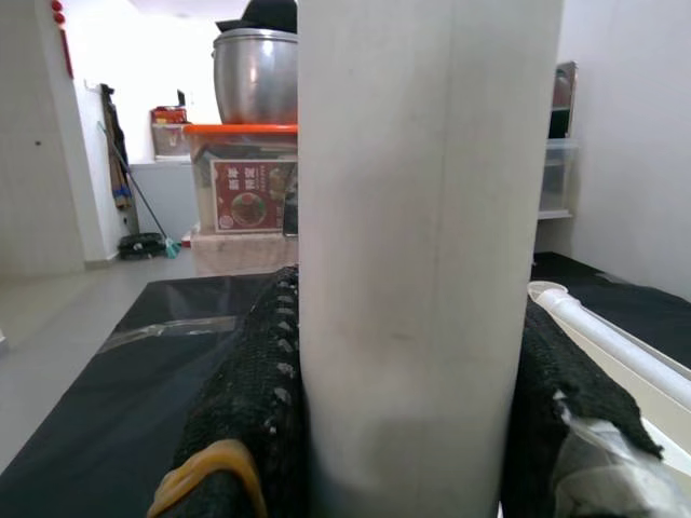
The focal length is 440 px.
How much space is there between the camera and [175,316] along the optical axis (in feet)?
2.097

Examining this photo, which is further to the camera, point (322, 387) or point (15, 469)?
point (15, 469)

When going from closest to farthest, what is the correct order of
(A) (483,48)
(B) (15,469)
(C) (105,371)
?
(A) (483,48) < (B) (15,469) < (C) (105,371)

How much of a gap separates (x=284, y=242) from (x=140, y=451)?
829 millimetres

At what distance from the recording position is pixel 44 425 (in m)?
0.402

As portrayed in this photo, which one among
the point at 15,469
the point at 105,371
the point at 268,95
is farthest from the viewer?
the point at 268,95

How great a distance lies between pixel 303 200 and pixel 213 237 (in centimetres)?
114.2

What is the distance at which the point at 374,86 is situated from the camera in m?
0.053

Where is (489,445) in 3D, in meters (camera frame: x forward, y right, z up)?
(0.061, 0.020, -0.027)

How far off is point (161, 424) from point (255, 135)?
874 mm

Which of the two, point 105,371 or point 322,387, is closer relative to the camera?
point 322,387

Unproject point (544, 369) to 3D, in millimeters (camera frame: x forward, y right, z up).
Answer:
(61, 27, -16)

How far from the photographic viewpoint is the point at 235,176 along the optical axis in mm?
1145

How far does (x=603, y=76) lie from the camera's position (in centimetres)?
79.6

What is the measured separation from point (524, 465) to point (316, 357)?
1.28 inches

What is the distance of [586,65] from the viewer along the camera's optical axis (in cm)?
82.8

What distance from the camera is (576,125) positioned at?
866mm

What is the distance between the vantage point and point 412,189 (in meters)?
0.054

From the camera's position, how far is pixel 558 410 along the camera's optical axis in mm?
56

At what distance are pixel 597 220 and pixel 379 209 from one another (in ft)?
3.000

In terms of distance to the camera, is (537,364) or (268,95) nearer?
(537,364)

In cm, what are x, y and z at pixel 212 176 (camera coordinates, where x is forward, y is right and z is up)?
(113.9, -36.0, 20.5)

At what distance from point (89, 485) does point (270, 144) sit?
3.089ft
